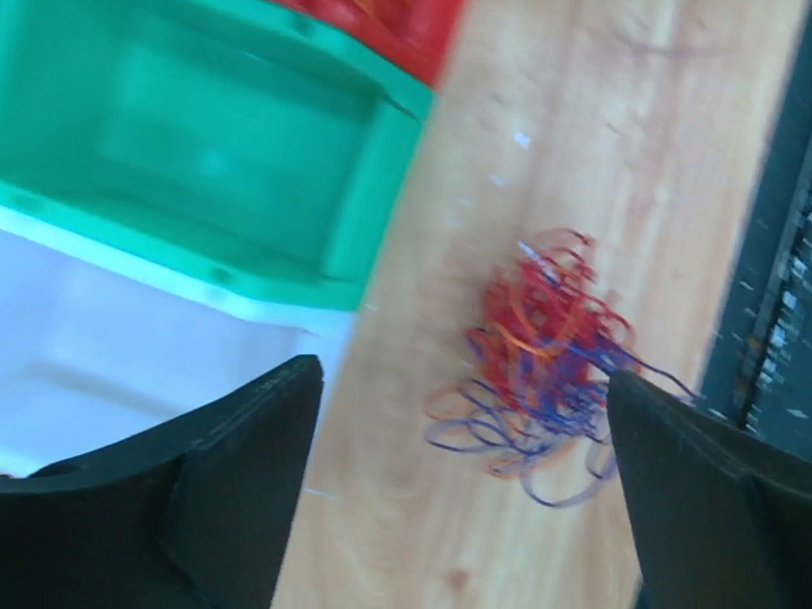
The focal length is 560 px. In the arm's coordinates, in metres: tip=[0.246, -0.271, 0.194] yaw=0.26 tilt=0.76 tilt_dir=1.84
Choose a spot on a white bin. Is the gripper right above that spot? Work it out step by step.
White bin: at (65, 353)
Where the gripper would land: (471, 301)
Error right in the picture ≈ -0.241 m
Error up in the picture ≈ -0.034 m
Picture right, in the arm's axes = (cos(yaw), sin(yaw)) = (cos(0.26), sin(0.26)) = (0.966, 0.257)
Picture up, in the arm's axes = (-sin(yaw), cos(yaw)) = (-0.257, 0.966)
Move = error right · picture right + error up · picture up = -0.241 · (0.966, 0.257) + (-0.034) · (-0.257, 0.966) = (-0.224, -0.095) m
Target = tip + move = (0.246, -0.271) + (-0.224, -0.095) = (0.022, -0.366) m
Distance to move = √((-0.224)² + (-0.095)²) = 0.243 m
Lined up (within 0.02 m)? 0.243 ≥ 0.02, so no
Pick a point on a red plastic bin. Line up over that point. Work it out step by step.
Red plastic bin: at (400, 20)
Where the gripper would land: (471, 301)
Error right in the picture ≈ -0.035 m
Error up in the picture ≈ 0.139 m
Picture right, in the arm's axes = (cos(yaw), sin(yaw)) = (cos(0.26), sin(0.26)) = (0.966, 0.257)
Picture up, in the arm's axes = (-sin(yaw), cos(yaw)) = (-0.257, 0.966)
Move = error right · picture right + error up · picture up = -0.035 · (0.966, 0.257) + 0.139 · (-0.257, 0.966) = (-0.070, 0.125) m
Target = tip + move = (0.246, -0.271) + (-0.070, 0.125) = (0.176, -0.146) m
Distance to move = √((-0.070)² + 0.125²) = 0.143 m
Already lined up (within 0.02 m)? 0.143 ≥ 0.02, so no
